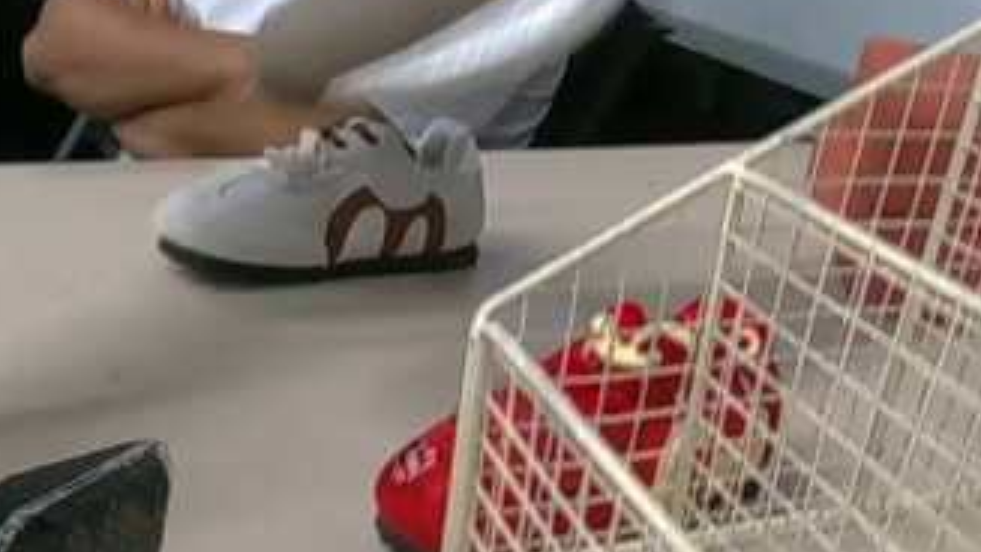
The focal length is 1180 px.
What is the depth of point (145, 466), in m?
0.096
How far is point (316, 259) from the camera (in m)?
0.532
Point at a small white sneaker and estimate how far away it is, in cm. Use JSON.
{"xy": [361, 199], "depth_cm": 53.8}
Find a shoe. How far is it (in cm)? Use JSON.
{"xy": [619, 373], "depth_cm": 36.5}
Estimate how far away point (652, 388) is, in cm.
36.5
